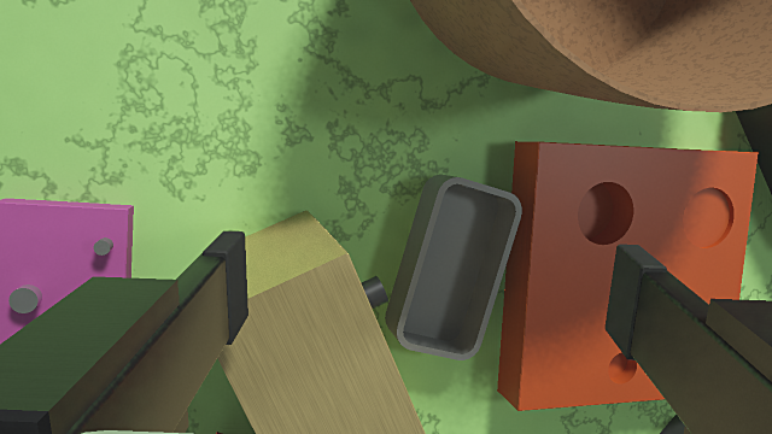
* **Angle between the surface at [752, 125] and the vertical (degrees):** 0 deg
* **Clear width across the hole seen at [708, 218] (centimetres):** 4 cm
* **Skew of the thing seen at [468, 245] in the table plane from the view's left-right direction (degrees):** 73 deg
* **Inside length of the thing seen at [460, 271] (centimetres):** 9 cm
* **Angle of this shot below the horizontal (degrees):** 74 deg
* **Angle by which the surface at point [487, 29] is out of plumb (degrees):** 8 deg
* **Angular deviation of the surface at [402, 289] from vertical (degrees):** 1 deg
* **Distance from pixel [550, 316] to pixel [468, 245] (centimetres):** 6 cm
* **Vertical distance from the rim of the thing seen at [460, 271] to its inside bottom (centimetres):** 2 cm
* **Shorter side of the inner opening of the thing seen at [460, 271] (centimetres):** 4 cm
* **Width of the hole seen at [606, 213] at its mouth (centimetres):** 3 cm
